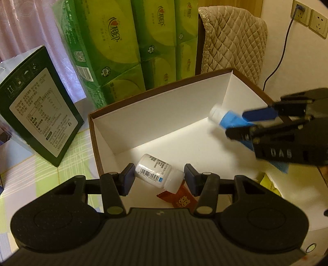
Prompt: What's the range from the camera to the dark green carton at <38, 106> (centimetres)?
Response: 18.9

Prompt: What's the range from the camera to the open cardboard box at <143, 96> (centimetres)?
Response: 19.8

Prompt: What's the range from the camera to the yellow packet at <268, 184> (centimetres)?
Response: 20.6

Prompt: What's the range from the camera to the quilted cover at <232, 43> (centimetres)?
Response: 38.8

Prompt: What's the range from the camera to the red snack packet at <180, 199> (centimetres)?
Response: 20.2

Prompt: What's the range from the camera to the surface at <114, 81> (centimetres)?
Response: 20.2

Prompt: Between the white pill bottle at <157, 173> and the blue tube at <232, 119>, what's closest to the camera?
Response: white pill bottle

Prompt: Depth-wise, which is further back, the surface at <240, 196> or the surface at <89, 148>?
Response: surface at <89, 148>

